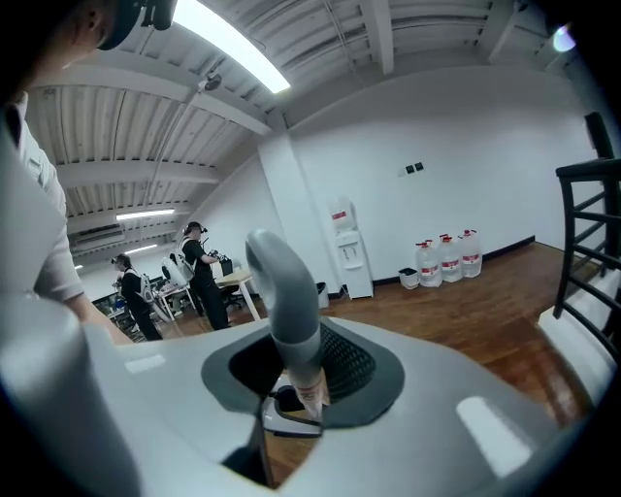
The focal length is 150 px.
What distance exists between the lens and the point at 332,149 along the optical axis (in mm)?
1759

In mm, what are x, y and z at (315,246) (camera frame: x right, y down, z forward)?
(115, 20, 1991)

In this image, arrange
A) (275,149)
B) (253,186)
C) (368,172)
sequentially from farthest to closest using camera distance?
(253,186) → (275,149) → (368,172)

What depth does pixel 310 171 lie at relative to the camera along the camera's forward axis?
1955mm

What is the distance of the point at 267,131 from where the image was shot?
183.5 cm

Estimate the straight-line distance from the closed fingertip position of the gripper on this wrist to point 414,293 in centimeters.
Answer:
187.1

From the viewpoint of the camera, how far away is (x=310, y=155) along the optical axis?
1.90m

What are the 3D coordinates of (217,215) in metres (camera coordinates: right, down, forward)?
(-2.037, -0.674, 3.007)

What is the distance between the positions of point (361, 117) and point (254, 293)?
3743mm

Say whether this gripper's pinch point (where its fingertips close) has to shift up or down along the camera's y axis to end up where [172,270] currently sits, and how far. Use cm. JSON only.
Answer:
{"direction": "down", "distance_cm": 23.9}

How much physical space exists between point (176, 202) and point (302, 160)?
3753mm

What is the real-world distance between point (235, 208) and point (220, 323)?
6.916 ft

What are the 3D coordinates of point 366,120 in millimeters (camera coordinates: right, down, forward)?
(760, -1597, 1482)

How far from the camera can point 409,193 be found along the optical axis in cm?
151.4

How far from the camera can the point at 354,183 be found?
5.777 ft

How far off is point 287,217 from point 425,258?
1.84 meters

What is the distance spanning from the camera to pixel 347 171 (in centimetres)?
175.7

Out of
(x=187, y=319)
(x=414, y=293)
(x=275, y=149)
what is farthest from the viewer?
(x=187, y=319)

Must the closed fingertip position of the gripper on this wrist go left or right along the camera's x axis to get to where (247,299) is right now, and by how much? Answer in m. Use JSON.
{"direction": "left", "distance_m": 0.753}

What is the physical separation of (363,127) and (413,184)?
0.97 metres

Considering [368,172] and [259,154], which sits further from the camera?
[259,154]

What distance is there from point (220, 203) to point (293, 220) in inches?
78.11

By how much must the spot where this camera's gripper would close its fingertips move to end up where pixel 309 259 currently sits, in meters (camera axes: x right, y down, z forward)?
(0.030, 0.162, 1.968)

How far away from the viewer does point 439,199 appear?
136.9 centimetres

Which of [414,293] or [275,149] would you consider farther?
[275,149]

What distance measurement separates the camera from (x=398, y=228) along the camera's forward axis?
1660mm
